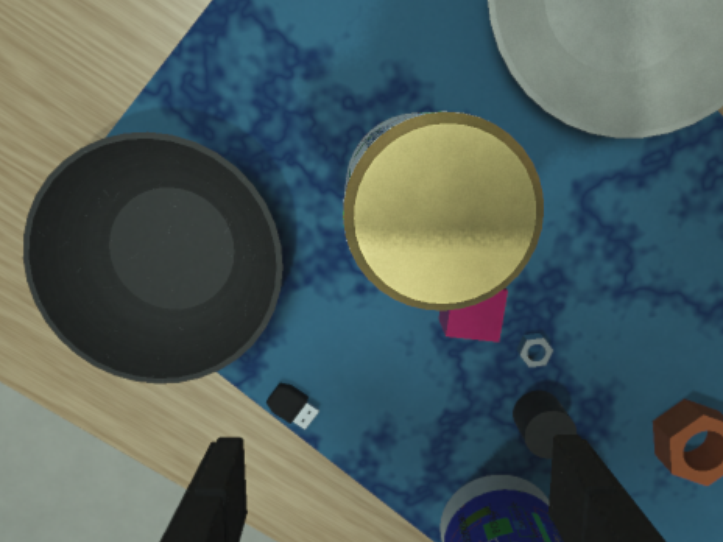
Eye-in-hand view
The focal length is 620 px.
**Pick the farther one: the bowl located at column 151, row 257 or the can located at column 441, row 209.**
The bowl, by depth.

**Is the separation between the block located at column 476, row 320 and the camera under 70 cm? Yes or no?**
Yes.

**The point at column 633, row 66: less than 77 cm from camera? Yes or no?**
Yes.

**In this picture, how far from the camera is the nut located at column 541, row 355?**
35 cm from the camera.

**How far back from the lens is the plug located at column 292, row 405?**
About 35 cm.

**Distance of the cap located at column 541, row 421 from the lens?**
It's 34 cm away.

